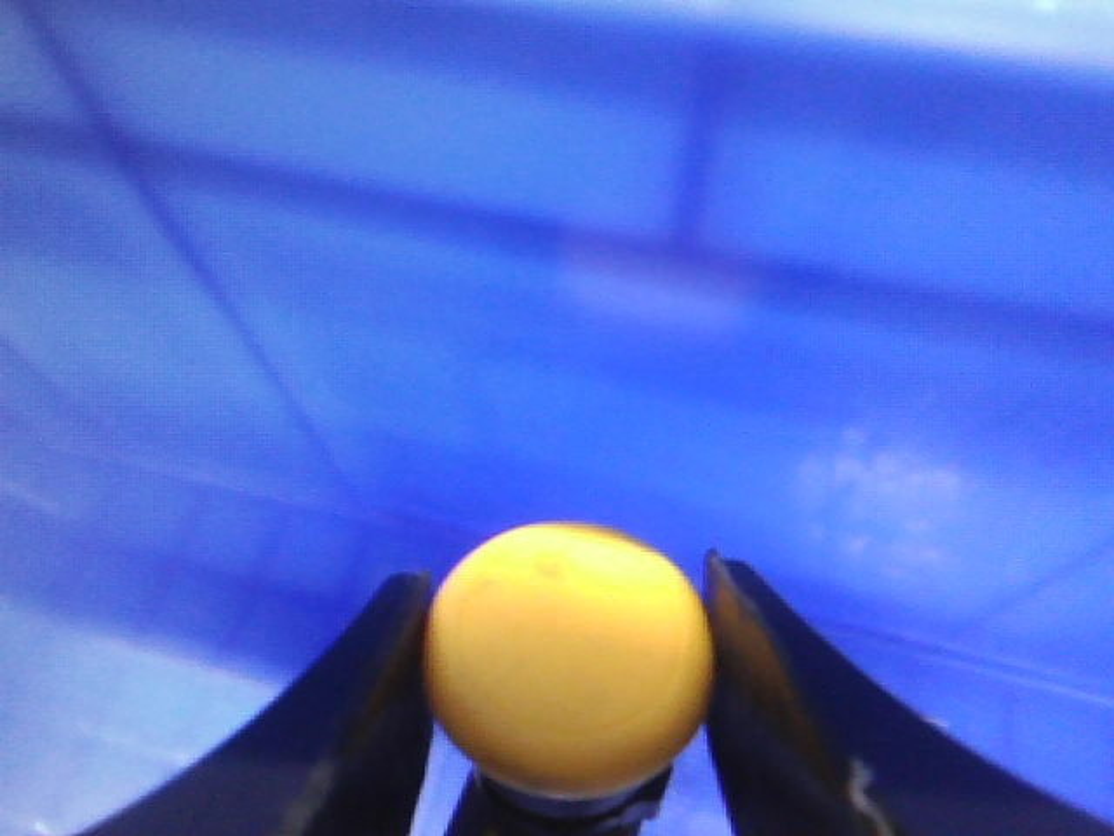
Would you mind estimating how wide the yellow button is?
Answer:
0.031 m
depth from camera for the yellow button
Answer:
0.087 m
